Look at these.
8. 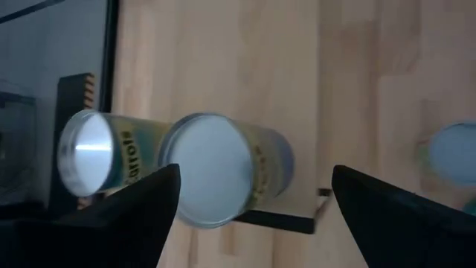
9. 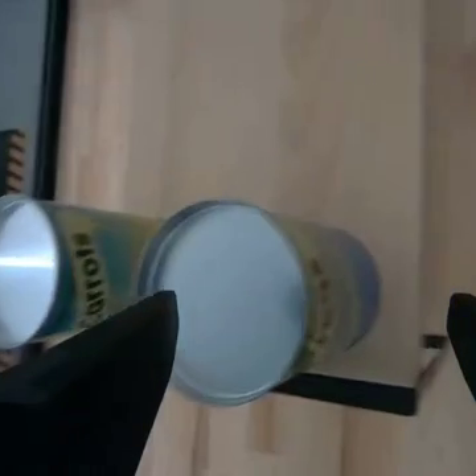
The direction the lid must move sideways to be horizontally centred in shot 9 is right.
